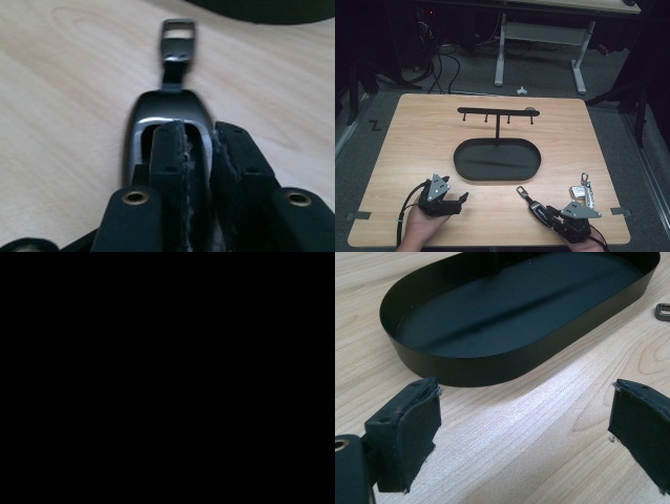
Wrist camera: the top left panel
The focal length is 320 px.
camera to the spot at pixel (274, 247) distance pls 0.070 m
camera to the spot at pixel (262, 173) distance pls 0.074 m
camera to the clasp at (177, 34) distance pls 0.180 m
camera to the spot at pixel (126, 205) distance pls 0.069 m
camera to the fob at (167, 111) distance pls 0.120 m
